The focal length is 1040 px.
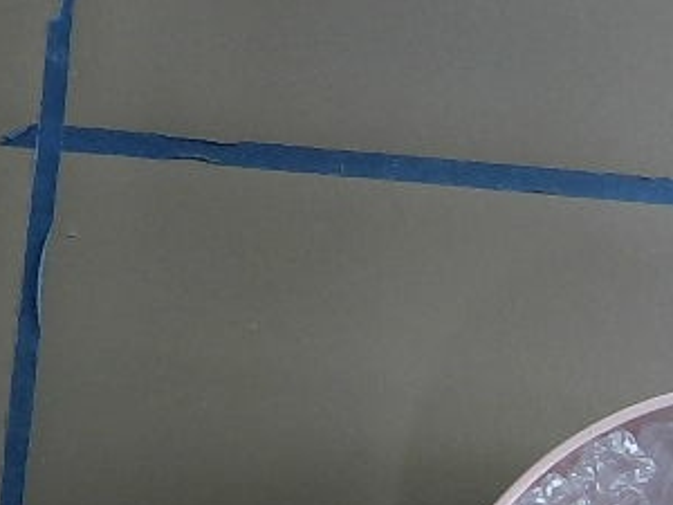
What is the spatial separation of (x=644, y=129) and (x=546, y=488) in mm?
148

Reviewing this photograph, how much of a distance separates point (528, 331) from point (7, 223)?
207 mm

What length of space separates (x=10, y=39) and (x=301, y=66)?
115mm

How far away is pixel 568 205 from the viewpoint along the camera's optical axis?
0.397 metres

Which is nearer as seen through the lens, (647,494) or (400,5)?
(647,494)

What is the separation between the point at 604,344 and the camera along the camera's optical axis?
0.392m

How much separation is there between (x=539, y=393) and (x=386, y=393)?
5.9 centimetres

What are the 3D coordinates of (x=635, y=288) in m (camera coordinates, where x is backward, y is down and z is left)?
(-0.393, 0.014, -0.114)

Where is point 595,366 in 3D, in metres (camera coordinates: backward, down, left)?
(-0.391, 0.044, -0.099)

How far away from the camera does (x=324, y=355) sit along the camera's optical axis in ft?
1.314

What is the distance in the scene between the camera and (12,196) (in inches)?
16.35

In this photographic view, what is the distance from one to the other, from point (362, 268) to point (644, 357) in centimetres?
11.3

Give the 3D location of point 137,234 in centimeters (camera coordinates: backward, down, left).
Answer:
(-41.0, -0.7, 7.7)

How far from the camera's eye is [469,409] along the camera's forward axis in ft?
1.292

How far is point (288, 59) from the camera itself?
16.17 inches

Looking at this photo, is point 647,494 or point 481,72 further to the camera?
point 481,72

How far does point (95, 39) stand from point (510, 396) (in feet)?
0.697

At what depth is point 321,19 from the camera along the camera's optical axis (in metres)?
0.411

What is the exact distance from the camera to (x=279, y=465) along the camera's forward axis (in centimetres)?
39.8

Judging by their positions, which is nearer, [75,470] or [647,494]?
[647,494]

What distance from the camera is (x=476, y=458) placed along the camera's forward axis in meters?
0.392
